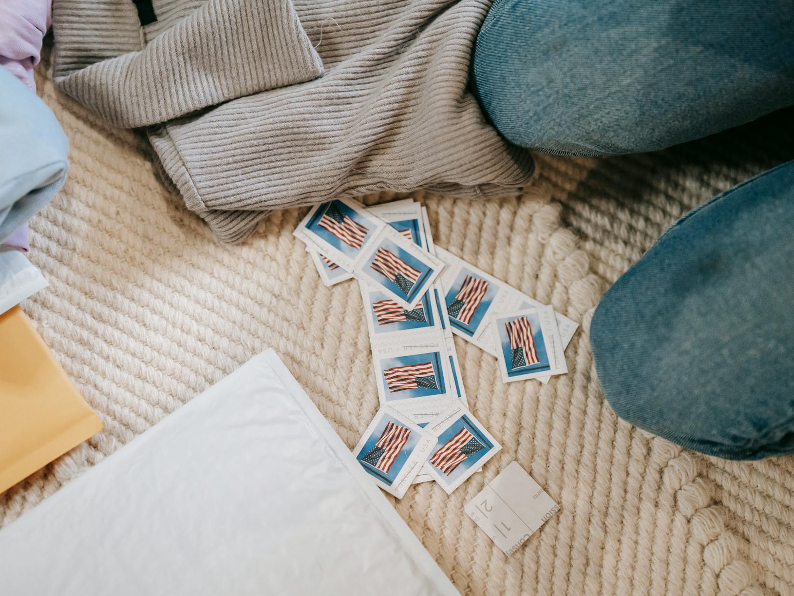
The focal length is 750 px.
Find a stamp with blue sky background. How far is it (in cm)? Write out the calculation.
Position in the image: (392, 451)
Edge pixels: (392, 410), (392, 495)
Apparent size = 495 - 410 = 85 px
Real size ~ 3.1 cm
Distance from the camera = focal length * real size / apparent size = 750 * 3.1 / 85 = 27.4 cm
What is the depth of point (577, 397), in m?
0.277
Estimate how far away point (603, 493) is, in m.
0.271
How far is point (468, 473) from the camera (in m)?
0.272
